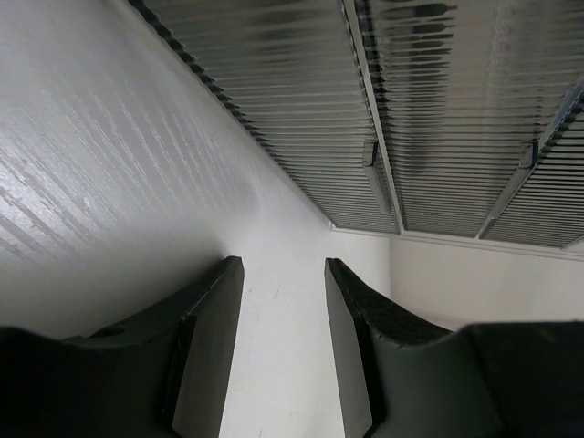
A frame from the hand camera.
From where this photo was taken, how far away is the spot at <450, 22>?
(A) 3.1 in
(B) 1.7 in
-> (A) 3.1 in
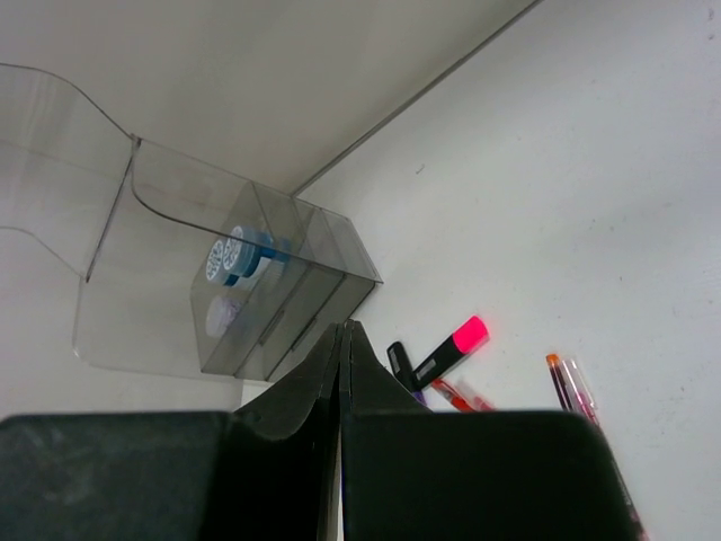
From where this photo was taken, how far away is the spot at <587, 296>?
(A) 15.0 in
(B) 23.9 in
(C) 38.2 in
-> (A) 15.0 in
